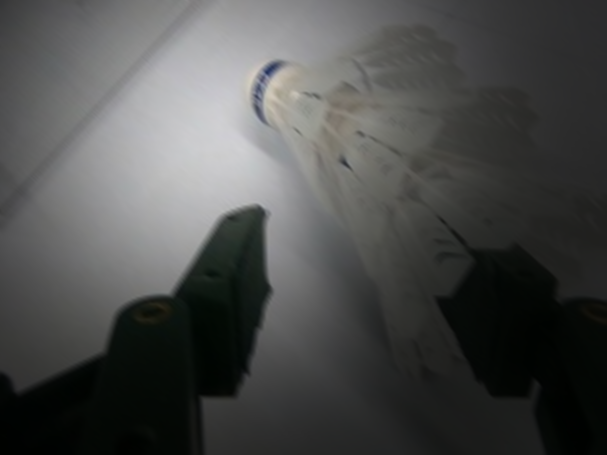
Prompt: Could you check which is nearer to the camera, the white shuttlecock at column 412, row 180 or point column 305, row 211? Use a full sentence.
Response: In the depth comparison of the white shuttlecock at column 412, row 180 and point column 305, row 211, the closer one is the white shuttlecock at column 412, row 180.

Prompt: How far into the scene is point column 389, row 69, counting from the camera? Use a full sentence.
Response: As far as I can tell, point column 389, row 69 is 0.130 m from the camera.

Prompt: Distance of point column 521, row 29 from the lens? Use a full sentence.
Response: The photo places point column 521, row 29 at a depth of 0.162 m.

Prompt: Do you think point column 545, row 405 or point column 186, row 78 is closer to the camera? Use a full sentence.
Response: In the comparison between point column 545, row 405 and point column 186, row 78, the closer to the camera is point column 545, row 405.

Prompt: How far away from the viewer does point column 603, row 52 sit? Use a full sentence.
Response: From where the picture was taken, point column 603, row 52 is about 0.149 m away.

